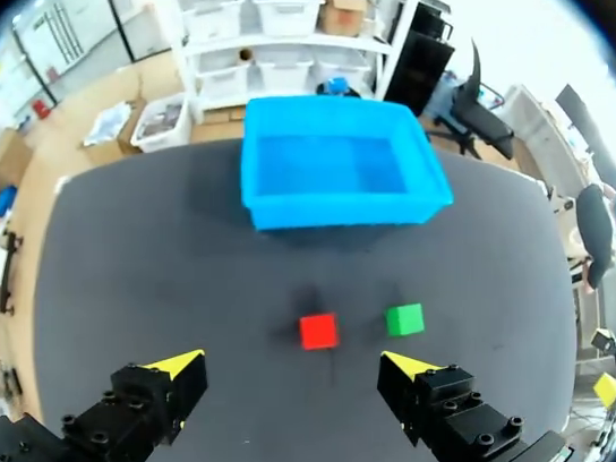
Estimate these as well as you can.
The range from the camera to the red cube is 21.9 cm.
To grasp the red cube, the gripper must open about 3.3 cm.
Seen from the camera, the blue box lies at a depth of 29.8 cm.
